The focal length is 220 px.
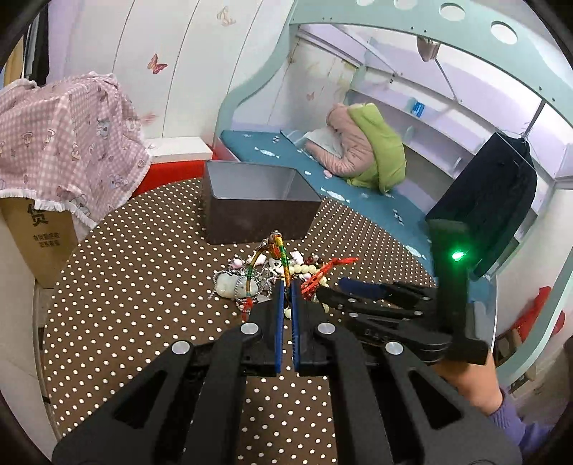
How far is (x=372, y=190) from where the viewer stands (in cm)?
142.5

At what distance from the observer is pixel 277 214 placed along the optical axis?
266 mm

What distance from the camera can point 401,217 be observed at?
1257 mm

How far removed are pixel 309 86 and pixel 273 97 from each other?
34.3 centimetres

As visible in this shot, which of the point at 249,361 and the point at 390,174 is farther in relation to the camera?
the point at 390,174

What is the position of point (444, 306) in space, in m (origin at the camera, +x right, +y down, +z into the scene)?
(0.110, 0.053, 0.117)

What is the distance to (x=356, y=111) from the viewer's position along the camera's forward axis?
4.118ft

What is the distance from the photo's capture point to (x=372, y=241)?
37.9cm

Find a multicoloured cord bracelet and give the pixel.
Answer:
(278, 256)

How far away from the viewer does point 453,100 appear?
1078 millimetres

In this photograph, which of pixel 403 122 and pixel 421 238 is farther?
pixel 403 122

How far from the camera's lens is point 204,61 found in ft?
3.240

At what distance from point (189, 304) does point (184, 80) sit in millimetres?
1396

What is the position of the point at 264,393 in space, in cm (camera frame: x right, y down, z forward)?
(-1.9, 13.6, 14.5)

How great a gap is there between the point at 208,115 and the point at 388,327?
5.077ft

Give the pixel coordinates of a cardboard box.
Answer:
(39, 233)

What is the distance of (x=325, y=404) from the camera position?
150 millimetres

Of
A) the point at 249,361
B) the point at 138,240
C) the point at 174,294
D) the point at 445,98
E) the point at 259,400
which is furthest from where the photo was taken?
the point at 445,98

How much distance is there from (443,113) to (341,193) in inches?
44.11

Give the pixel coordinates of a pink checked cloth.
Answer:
(64, 143)
